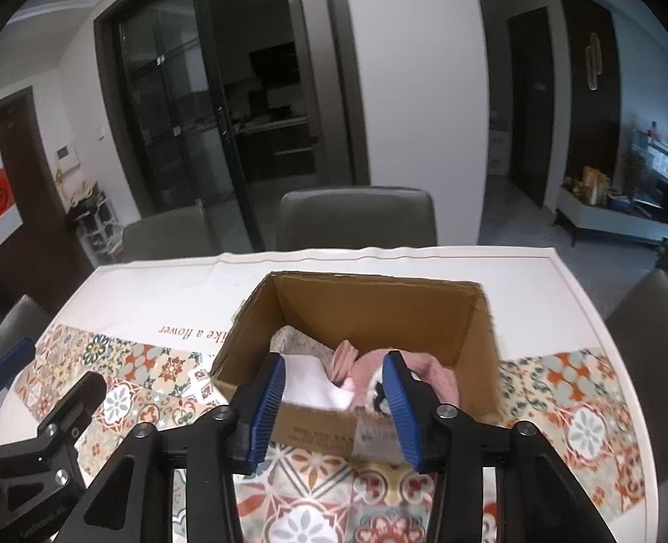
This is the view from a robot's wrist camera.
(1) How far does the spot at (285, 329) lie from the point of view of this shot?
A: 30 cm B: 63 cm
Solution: A: 30 cm
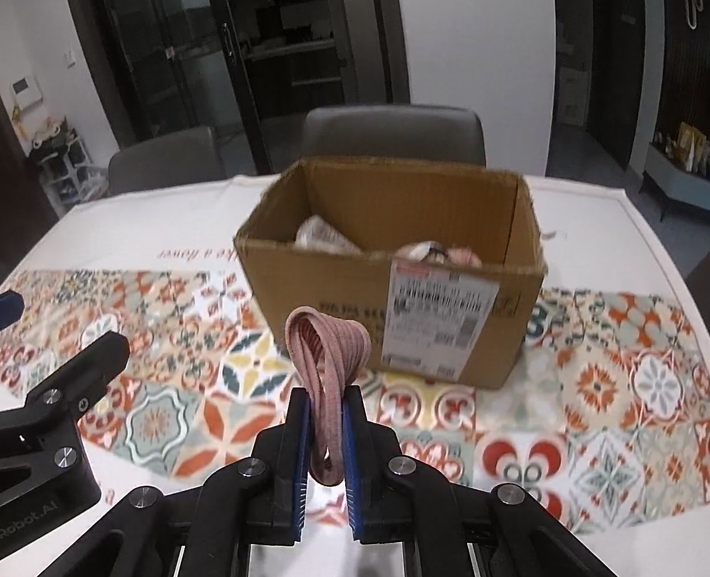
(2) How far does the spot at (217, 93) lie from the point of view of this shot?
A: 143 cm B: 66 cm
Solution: A: 143 cm
